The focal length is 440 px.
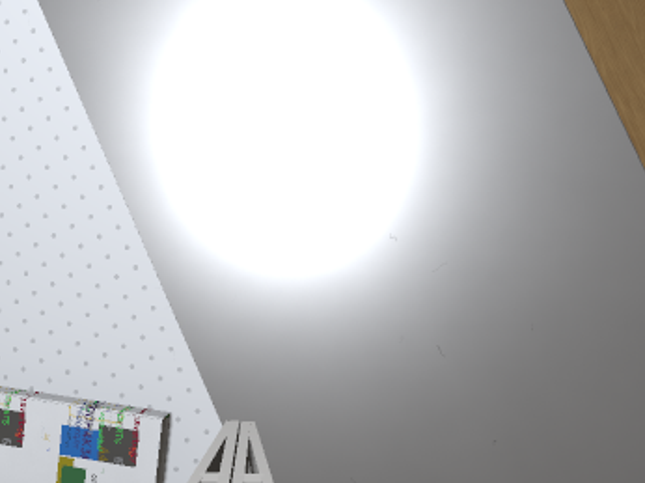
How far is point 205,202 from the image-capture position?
0.830 ft

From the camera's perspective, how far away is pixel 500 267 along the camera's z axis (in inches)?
9.61

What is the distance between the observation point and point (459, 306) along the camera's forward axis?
241 millimetres

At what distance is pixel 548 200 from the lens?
249 mm

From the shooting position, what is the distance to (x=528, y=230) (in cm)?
24.7

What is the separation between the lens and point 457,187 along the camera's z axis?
0.251 metres

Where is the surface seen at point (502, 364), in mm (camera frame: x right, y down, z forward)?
(94, 69, 236)

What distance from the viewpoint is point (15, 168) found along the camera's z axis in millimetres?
258

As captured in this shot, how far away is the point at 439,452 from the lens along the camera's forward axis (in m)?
0.230

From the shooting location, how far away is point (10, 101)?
265mm
